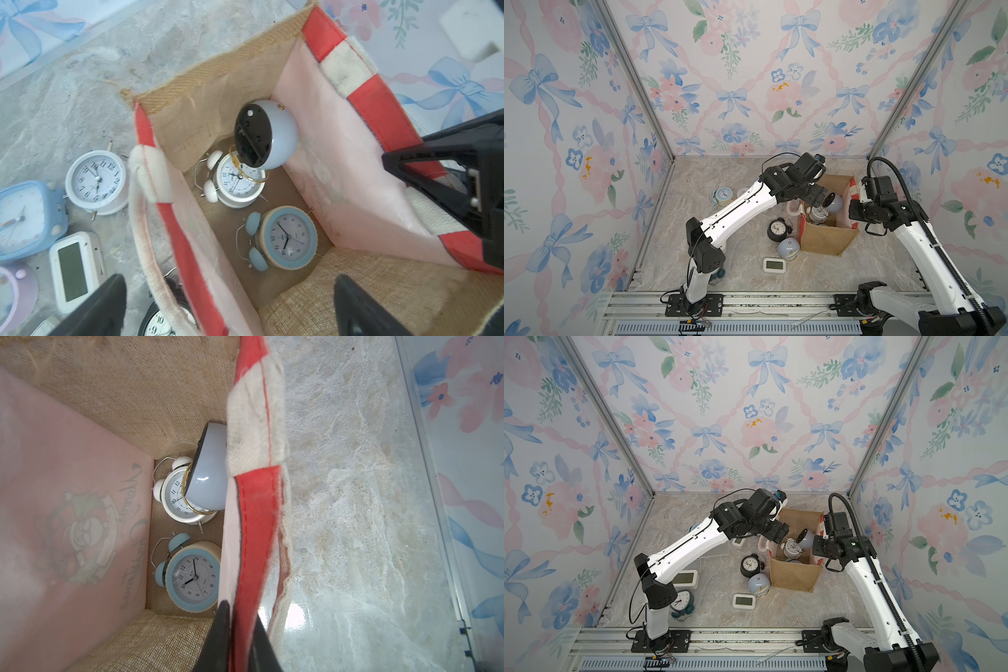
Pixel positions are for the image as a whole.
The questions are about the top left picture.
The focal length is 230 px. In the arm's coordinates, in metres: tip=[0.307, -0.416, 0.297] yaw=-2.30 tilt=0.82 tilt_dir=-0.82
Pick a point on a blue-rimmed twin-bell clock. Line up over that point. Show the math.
Blue-rimmed twin-bell clock: at (290, 238)
Going straight down, the gripper lands at: (217, 252)
Gap right in the image: about 0.104 m
Gap up in the image: about 0.019 m
Image right, in the arm's axes = (cos(yaw), sin(yaw)) = (cos(-2.30), sin(-2.30)) = (-0.666, -0.746)
Image up, in the arm's axes = (-sin(yaw), cos(yaw)) = (0.746, -0.666)
Move = gap right * image right + gap up * image up = 0.104 * (-0.666, -0.746) + 0.019 * (0.746, -0.666) = (-0.055, -0.090) m
New position = tip + move = (0.307, -0.416) + (-0.055, -0.090) = (0.252, -0.506) m
Distance to move = sqrt((-0.055)^2 + (-0.090)^2) = 0.105 m
Already lined up (within 0.02 m)? 0.105 >= 0.02, so no
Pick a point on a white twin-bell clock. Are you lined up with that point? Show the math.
White twin-bell clock: at (239, 181)
Going straight down, the gripper lands at: (217, 252)
Gap right in the image: about 0.031 m
Gap up in the image: about 0.096 m
Image right, in the arm's axes = (cos(yaw), sin(yaw)) = (cos(-2.30), sin(-2.30)) = (-0.666, -0.746)
Image up, in the arm's axes = (-sin(yaw), cos(yaw)) = (0.746, -0.666)
Move = gap right * image right + gap up * image up = 0.031 * (-0.666, -0.746) + 0.096 * (0.746, -0.666) = (0.051, -0.087) m
New position = tip + move = (0.307, -0.416) + (0.051, -0.087) = (0.358, -0.503) m
Distance to move = sqrt(0.051^2 + (-0.087)^2) = 0.101 m
Lined up (within 0.02 m)? 0.101 >= 0.02, so no
